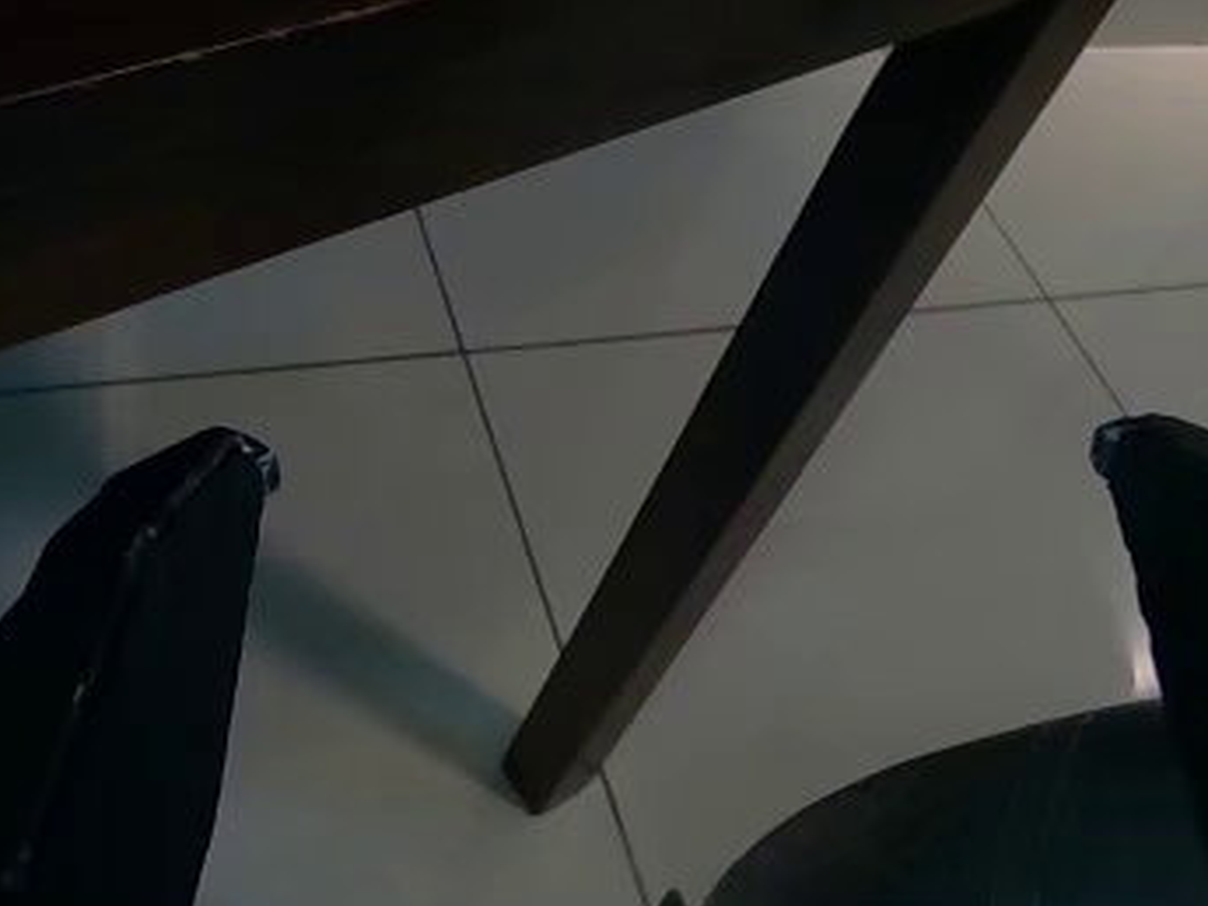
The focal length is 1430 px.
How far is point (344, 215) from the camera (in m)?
0.29
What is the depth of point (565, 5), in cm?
27.0
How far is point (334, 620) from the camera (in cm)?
97.2
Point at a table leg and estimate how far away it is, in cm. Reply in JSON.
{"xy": [954, 99], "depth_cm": 48.2}
